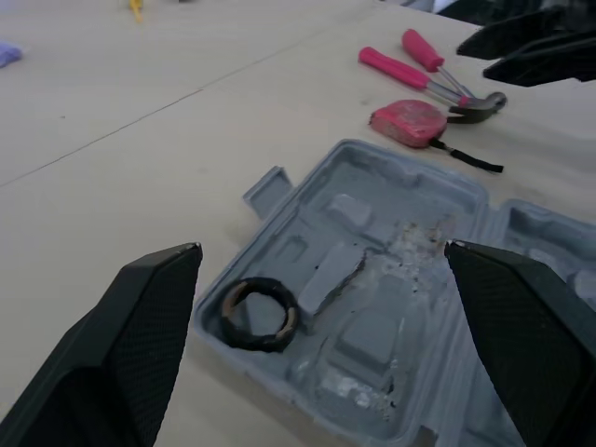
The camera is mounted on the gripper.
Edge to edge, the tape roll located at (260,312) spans 4.0 centimeters.
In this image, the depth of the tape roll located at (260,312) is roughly 18.9 centimeters.
